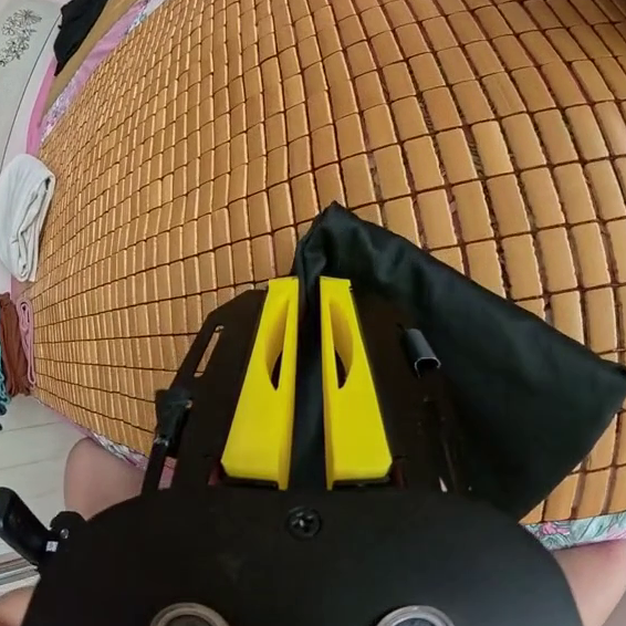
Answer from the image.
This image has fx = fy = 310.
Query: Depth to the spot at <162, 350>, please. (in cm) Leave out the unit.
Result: 31.1
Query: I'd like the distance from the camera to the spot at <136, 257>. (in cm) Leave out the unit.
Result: 33.8
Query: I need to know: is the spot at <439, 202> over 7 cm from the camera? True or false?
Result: true
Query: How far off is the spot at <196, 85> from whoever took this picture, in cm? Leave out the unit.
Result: 29.6
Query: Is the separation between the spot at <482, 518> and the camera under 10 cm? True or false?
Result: true
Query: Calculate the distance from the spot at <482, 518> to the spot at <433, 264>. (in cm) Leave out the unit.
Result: 14.2
